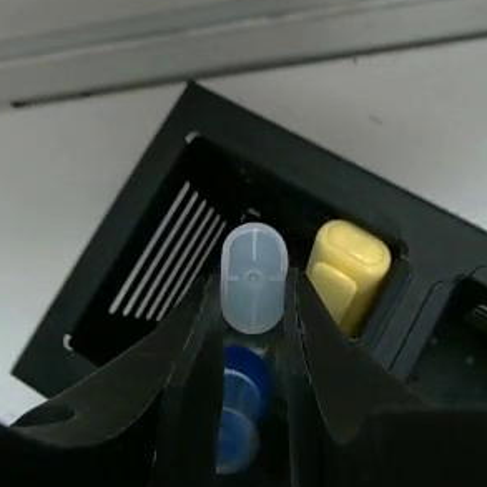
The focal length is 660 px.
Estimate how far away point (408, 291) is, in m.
0.187
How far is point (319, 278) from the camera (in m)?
0.192
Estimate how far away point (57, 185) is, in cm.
34.7
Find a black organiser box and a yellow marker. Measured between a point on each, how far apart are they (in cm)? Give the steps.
Black organiser box: pixel (472, 341), depth: about 28.1 cm
Yellow marker: pixel (348, 268), depth: about 19.0 cm
Difference across the image: about 7.5 cm
Depth difference = 28.1 - 19.0 = 9.1 cm
Total distance = sqrt(difference across the image^2 + depth difference^2) = sqrt(7.5^2 + 9.1^2) = 11.8 cm
